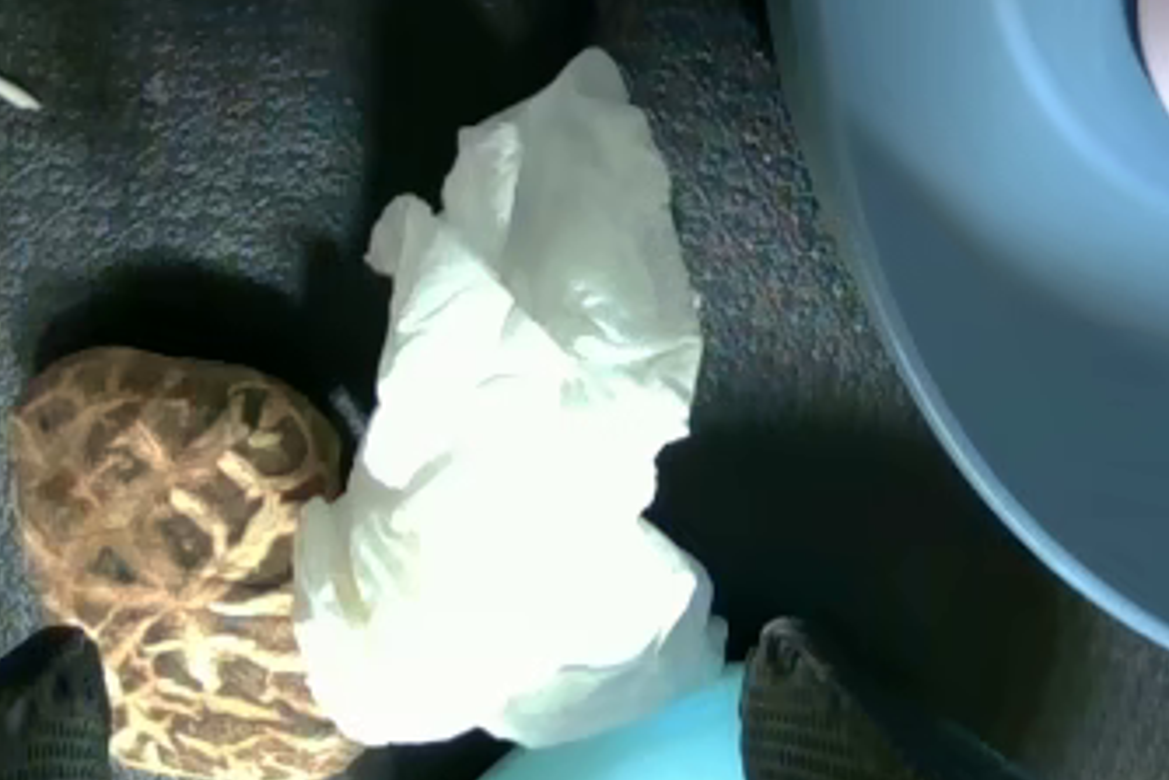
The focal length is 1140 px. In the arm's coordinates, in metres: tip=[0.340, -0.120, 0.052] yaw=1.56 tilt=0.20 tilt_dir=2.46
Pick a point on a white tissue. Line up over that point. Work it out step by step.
White tissue: at (502, 606)
Going straight down, the gripper lands at: (393, 561)
Gap right in the image ≈ 0.011 m
Gap up in the image ≈ -0.006 m
Image right, in the arm's axes = (cos(yaw), sin(yaw)) = (cos(1.56), sin(1.56)) = (0.011, 1.000)
Image up, in the arm's axes = (-sin(yaw), cos(yaw)) = (-1.000, 0.011)
Move = gap right × image right + gap up × image up = 0.011 × (0.011, 1.000) + (-0.006) × (-1.000, 0.011) = (0.006, 0.011) m
New position = tip + move = (0.340, -0.120) + (0.006, 0.011) = (0.346, -0.109) m
Distance to move = √(0.006² + 0.011²) = 0.013 m
Already lined up (within 0.02 m)? 0.013 < 0.02, so yes
